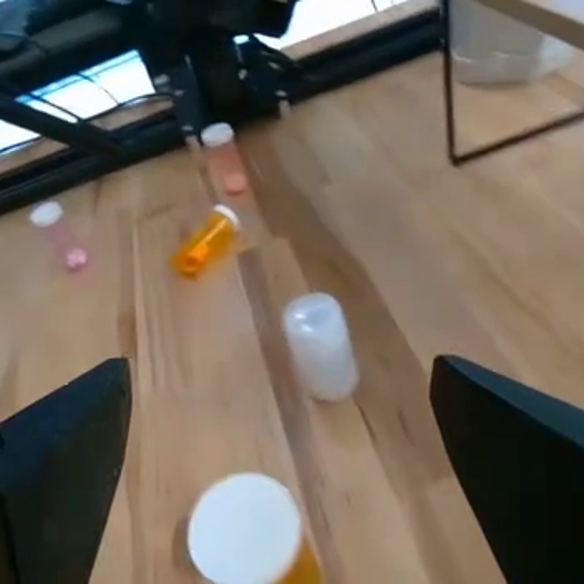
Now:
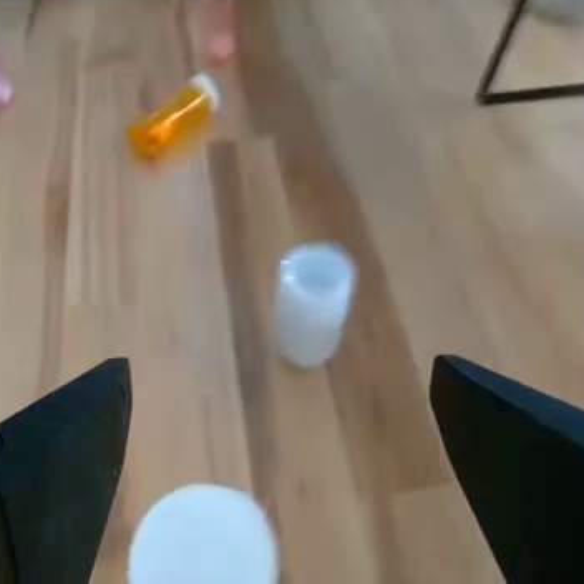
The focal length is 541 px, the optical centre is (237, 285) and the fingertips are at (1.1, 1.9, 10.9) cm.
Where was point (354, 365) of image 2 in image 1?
[377, 394]
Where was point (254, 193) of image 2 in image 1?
[278, 282]
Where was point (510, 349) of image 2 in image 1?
[520, 358]
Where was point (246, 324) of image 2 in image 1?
[283, 380]
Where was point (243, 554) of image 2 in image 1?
[275, 530]
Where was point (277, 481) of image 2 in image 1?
[325, 496]
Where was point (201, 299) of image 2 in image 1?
[245, 369]
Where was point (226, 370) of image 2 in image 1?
[272, 420]
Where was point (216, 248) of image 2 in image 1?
[253, 330]
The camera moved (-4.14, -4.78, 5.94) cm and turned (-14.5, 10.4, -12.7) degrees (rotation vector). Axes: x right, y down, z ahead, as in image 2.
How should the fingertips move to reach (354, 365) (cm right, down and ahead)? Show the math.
Same point in image 1: (377, 394)
Lens distortion: small
With the camera's turn undone = (377, 394) rotated by (14.5, -10.4, 12.7) degrees = (263, 271)
Disparity in y = 271 − 365 = -94 px
Pixels from centre = 271 − 285 = -14 px
Depth = (focal length × move down − pixels from centre × move ahead) / disparity = (541 × (-4.78) − (-14) × 5.94) / (-94) = (-2585.98 − (-83.16)) / (-94) = -2502.82 / (-94) = 26.6 cm
Right of the camera = (x − centre x) × depth / focal length = (354 − 237) × 26.6 / 541 = 5.8 cm
Down from the camera = (y − centre y) × depth / focal length = (365 − 285) × 26.6 / 541 = 3.9 cm
From the fingertips = (right, down, depth) − fingertips = (5.8, 3.9, 26.6) − (1.1, 1.9, 10.9) = (4.7, 2.0, 15.7) cm
Would the fingertips close on that exact spot? no
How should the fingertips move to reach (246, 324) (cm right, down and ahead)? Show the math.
Same point in image 1: (283, 380)
Lens distortion: small
With the camera's turn undone = (283, 380) rotated by (14.5, -10.4, 12.7) degrees = (178, 240)
Disparity in y = 240 − 324 = -84 px
Pixels from centre = 240 − 285 = -45 px
Depth = (focal length × move down − pixels from centre × move ahead) / disparity = (541 × (-4.78) − (-45) × 5.94) / (-84) = (-2585.98 − (-267.3)) / (-84) = -2318.68 / (-84) = 27.6 cm
Right of the camera = (x − centre x) × depth / focal length = (246 − 237) × 27.6 / 541 = 0.5 cm
Down from the camera = (y − centre y) × depth / focal length = (324 − 285) × 27.6 / 541 = 2.0 cm
From the fingertips = (right, down, depth) − fingertips = (0.5, 2.0, 27.6) − (1.1, 1.9, 10.9) = (-0.6, 0.1, 16.7) cm
Would the fingertips close on that exact spot? no
